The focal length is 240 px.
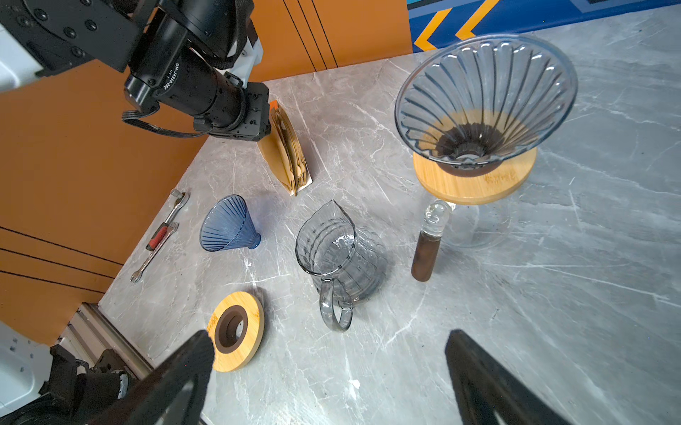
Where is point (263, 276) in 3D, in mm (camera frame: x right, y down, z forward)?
(-118, 112, 407)

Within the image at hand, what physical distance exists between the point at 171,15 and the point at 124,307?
57.6cm

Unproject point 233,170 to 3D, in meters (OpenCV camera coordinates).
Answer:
(-0.244, -0.083, 0.593)

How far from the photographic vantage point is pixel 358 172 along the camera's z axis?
1.399ft

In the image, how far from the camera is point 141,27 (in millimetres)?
185

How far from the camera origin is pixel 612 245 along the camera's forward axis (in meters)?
0.244

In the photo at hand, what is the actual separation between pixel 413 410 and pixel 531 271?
0.614 feet

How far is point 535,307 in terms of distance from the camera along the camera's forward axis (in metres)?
0.245

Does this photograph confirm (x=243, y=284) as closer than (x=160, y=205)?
Yes

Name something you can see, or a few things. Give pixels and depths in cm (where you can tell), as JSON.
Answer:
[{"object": "blue dripper", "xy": [228, 227], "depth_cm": 42.8}, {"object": "brown stoppered vial", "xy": [427, 250], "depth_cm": 24.0}, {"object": "grey glass dripper", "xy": [486, 96]}, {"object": "grey glass jug", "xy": [335, 253]}]

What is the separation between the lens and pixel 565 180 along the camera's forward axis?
0.288 metres

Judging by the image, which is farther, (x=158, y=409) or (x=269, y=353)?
(x=269, y=353)

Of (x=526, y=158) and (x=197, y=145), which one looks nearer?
(x=526, y=158)

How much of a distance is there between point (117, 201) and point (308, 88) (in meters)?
0.567

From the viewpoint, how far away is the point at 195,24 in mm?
201

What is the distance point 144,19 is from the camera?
0.610 feet

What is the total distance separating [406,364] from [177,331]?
1.296 ft

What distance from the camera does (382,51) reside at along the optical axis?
0.576m
